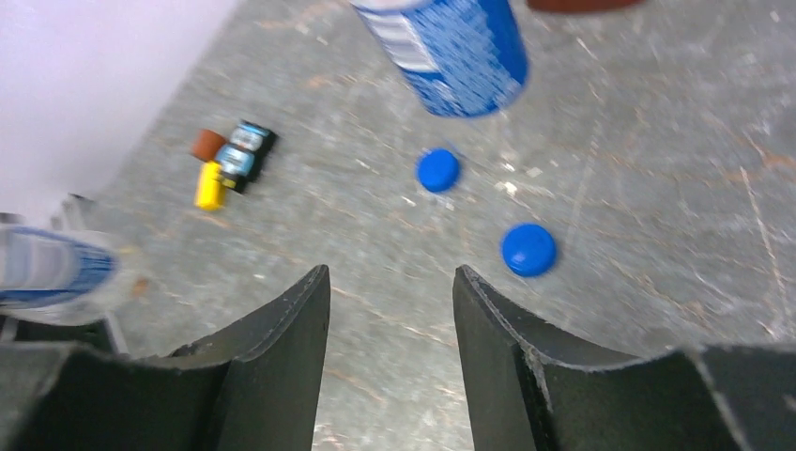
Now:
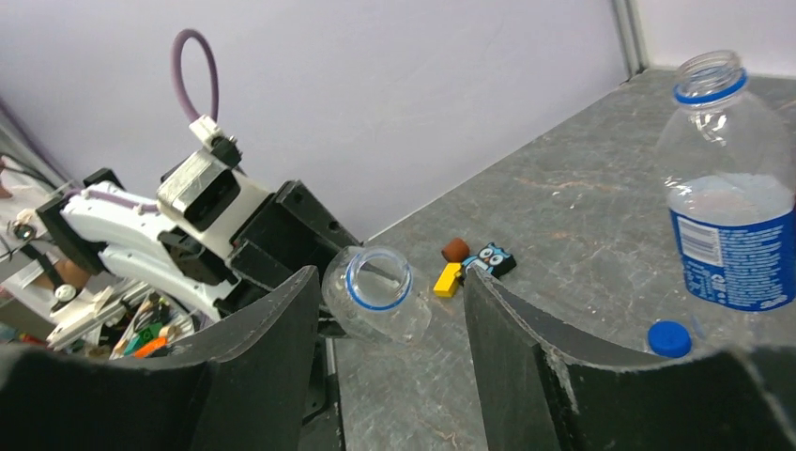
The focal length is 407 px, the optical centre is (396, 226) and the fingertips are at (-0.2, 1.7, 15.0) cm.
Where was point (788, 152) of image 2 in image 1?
out of view
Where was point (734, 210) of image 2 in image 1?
out of view
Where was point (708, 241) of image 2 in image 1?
[407, 39]
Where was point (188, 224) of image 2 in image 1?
out of view
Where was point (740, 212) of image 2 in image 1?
out of view
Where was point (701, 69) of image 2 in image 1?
out of view
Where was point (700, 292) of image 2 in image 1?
[436, 109]
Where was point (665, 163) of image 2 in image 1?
out of view
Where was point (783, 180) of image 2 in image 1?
out of view
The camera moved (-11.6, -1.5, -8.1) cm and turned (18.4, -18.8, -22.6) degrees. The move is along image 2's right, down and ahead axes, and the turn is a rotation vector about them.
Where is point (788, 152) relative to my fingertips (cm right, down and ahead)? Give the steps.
Match in image 1: out of view, so can't triangulate
Depth ≈ 21.3 cm
Right of the camera ≈ 20.7 cm
Down from the camera ≈ -3.9 cm
From the fingertips = (right, down, depth) - fingertips = (20.7, -3.9, 21.3) - (-0.2, 1.7, 15.0) = (20.9, -5.6, 6.3) cm
Between the fingers? no
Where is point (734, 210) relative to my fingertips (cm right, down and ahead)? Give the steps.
Match in image 1: out of view, so can't triangulate
Depth ≈ 22.7 cm
Right of the camera ≈ 19.1 cm
Down from the camera ≈ -0.9 cm
From the fingertips = (right, down, depth) - fingertips = (19.1, -0.9, 22.7) - (-0.2, 1.7, 15.0) = (19.3, -2.6, 7.7) cm
Between the fingers? no
